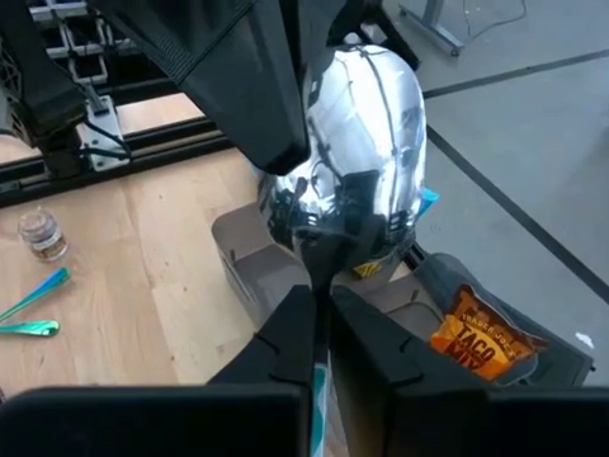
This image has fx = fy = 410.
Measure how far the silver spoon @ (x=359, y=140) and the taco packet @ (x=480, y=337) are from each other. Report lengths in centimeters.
33.0 cm.
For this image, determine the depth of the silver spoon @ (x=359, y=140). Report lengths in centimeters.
9.6 cm.
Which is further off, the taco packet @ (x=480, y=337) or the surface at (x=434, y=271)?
The surface at (x=434, y=271).
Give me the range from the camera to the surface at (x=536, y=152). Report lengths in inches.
83.4 in.
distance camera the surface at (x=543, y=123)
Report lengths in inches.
90.7 in.
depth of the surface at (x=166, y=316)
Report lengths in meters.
0.453 m.
